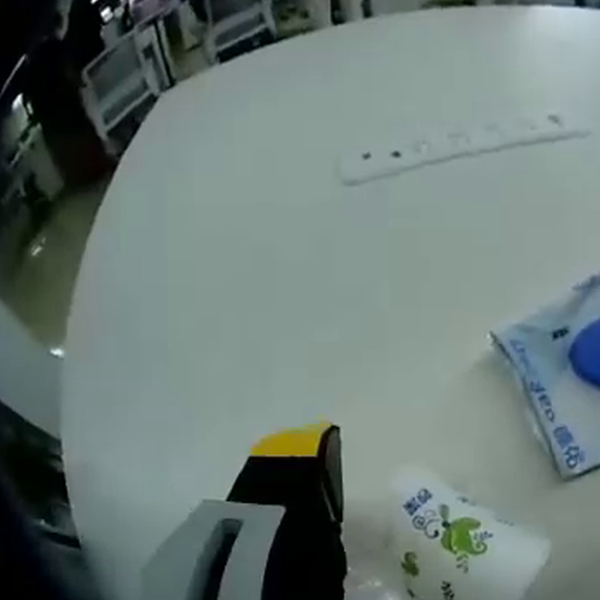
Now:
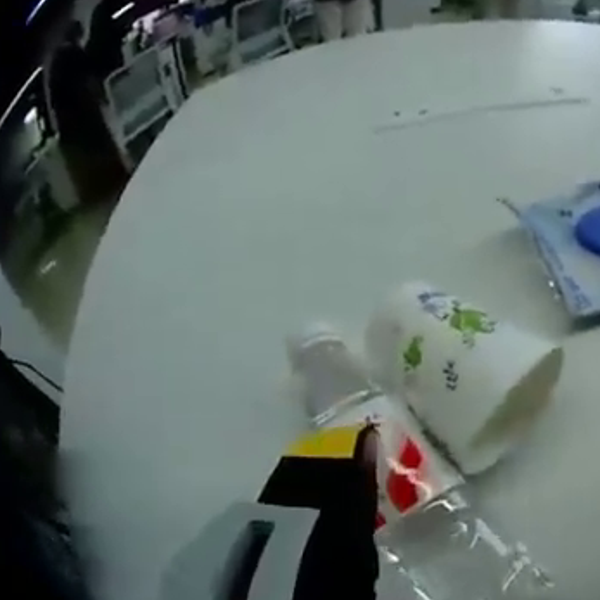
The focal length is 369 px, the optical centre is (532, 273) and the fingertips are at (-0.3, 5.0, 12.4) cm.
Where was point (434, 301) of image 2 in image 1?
[423, 512]
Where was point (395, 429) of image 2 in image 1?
out of view
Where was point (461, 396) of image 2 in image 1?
out of view
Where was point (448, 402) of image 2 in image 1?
out of view
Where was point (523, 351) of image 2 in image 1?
[516, 575]
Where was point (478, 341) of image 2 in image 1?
[471, 565]
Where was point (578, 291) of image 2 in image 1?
[570, 442]
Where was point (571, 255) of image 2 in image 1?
[564, 387]
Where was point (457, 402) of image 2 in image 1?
out of view
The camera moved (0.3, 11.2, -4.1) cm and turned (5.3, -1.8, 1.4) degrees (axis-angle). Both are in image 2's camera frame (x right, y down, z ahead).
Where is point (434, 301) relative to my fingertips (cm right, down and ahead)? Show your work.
Same point in image 1: (423, 512)
Lens distortion: too large to triangulate
Depth by eye ≈ 16.9 cm
Right of the camera = (x − centre x) × depth ÷ focal length = (434 − 532) × 16.9 ÷ 369 = -4.5 cm
Down from the camera = (y − centre y) × depth ÷ focal length = (301 − 273) × 16.9 ÷ 369 = 1.3 cm
Offset = (right, down, depth) − fingertips = (-4.5, 1.3, 16.9) − (-0.3, 5.0, 12.4) = (-4.2, -3.7, 4.5) cm
If I closed now, would that point be between the fingertips? no
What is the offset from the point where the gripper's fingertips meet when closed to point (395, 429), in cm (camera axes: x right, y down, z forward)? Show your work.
Same point in image 1: out of view, so can't triangulate
Depth by eye ≈ 13.1 cm
Right of the camera ≈ -5.5 cm
Down from the camera ≈ 6.3 cm
Offset = (right, down, depth) − fingertips = (-5.5, 6.3, 13.1) − (-0.3, 5.0, 12.4) = (-5.2, 1.3, 0.7) cm
If I closed now, would that point be between the fingertips? no
